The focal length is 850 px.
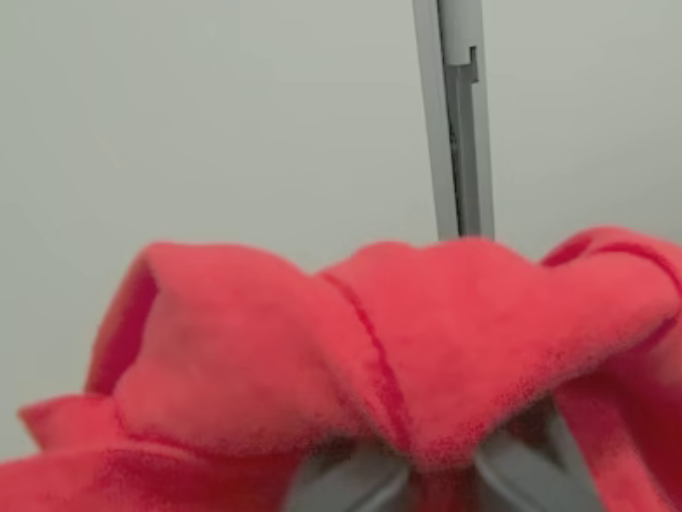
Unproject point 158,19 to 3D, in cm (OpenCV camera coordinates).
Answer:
(-12.9, -17.2, 64.6)

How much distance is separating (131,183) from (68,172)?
0.149 feet

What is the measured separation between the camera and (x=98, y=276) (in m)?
0.67

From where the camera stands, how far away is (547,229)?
0.91 metres

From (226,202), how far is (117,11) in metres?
0.17

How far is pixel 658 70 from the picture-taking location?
94.1cm

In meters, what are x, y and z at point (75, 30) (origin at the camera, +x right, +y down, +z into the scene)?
(-0.179, -0.156, 0.620)

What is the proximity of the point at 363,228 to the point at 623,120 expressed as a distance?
1.172 ft

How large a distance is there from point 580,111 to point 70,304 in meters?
0.55

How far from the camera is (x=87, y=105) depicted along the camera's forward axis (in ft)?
2.09

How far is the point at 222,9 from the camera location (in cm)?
66.8

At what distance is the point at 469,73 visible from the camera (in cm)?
80.6

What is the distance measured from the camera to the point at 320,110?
73.3 cm

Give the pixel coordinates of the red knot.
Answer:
[412,354]

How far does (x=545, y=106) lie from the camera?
0.86m
